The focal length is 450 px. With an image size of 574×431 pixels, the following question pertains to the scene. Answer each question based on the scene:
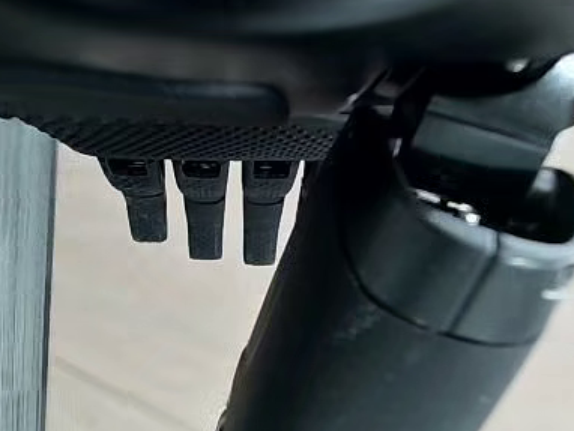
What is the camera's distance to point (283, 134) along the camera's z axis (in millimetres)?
95

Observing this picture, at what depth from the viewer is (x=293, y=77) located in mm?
58

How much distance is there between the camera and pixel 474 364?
6.1cm

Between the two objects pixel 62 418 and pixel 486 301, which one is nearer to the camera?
pixel 486 301

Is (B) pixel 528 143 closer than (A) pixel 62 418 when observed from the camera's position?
Yes

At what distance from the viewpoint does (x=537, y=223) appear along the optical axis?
2.50 inches

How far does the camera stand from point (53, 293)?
666 mm

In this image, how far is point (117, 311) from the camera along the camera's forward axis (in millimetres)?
572

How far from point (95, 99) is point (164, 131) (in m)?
0.030

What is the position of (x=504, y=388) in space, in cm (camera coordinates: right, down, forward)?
(3.0, 2.5, 6.6)

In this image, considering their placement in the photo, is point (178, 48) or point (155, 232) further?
point (155, 232)

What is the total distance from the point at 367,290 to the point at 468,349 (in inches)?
0.59

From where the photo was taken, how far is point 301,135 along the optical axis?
0.094m

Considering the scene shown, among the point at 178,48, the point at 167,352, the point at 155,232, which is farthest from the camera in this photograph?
the point at 167,352

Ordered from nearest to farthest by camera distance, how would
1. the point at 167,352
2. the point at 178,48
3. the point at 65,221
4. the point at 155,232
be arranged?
the point at 178,48, the point at 155,232, the point at 167,352, the point at 65,221

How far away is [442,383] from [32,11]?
0.067 meters

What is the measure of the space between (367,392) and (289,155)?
5.8cm

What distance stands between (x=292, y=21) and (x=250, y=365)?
2.07 inches

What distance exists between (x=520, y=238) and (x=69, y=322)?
69.5 centimetres

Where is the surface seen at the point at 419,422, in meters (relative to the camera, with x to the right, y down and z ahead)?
(0.019, 0.029, 0.065)

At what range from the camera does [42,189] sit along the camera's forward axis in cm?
67.3

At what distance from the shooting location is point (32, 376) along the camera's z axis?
0.691 metres

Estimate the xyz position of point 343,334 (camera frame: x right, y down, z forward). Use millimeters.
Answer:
(7, 16, 61)
